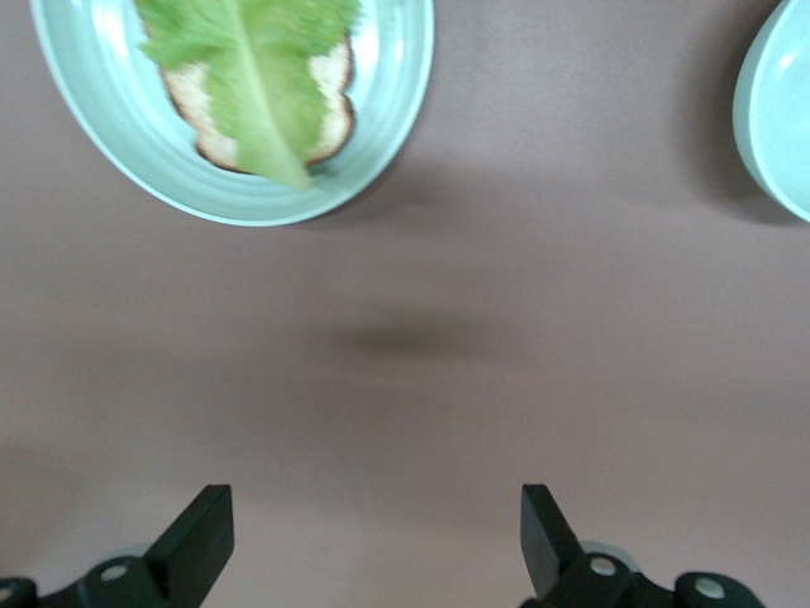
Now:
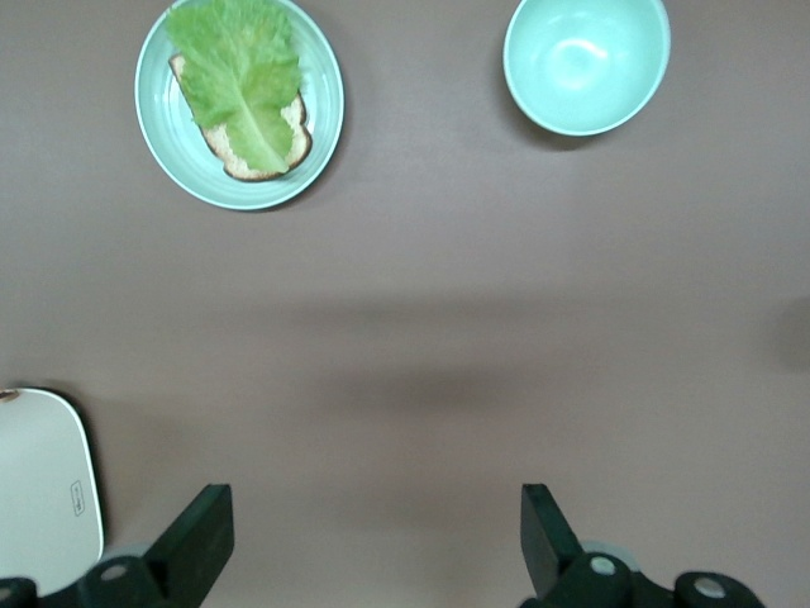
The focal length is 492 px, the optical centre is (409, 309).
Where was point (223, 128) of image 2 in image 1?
[199, 71]
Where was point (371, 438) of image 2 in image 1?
[367, 546]
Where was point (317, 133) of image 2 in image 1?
[366, 112]
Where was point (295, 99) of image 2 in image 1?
[339, 44]
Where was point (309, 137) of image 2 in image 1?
[352, 117]
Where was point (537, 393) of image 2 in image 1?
[605, 531]
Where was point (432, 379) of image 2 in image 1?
[467, 492]
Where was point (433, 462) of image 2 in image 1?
[444, 584]
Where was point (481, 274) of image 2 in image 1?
[576, 374]
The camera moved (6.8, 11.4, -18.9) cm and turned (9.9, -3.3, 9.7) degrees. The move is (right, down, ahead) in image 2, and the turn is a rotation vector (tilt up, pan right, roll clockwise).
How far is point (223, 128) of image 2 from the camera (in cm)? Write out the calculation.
In image 1: (199, 71)
Lens distortion: small
Corrected for the turn = (199, 71) rotated by (-9.9, 3.3, -9.7) degrees = (216, 205)
Disparity in y = 205 - 128 = 77 px
Pixels from centre = 205 - 309 = -104 px
Depth = (focal length * move down - pixels from centre * move ahead) / disparity = (492 * 11.4 - (-104) * (-18.9)) / 77 = (5608.8 - 1965.6) / 77 = 3643.2 / 77 = 47.3 cm
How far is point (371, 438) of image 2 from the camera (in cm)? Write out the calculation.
In image 1: (367, 546)
Lens distortion: small
Corrected for the turn = (367, 546) rotated by (-9.9, 3.3, -9.7) degrees = (445, 663)
Disparity in y = 663 - 438 = 225 px
Pixels from centre = 663 - 309 = 354 px
Depth = (focal length * move down - pixels from centre * move ahead) / disparity = (492 * 11.4 - 354 * (-18.9)) / 225 = (5608.8 - (-6690.6)) / 225 = 12299.4 / 225 = 54.7 cm
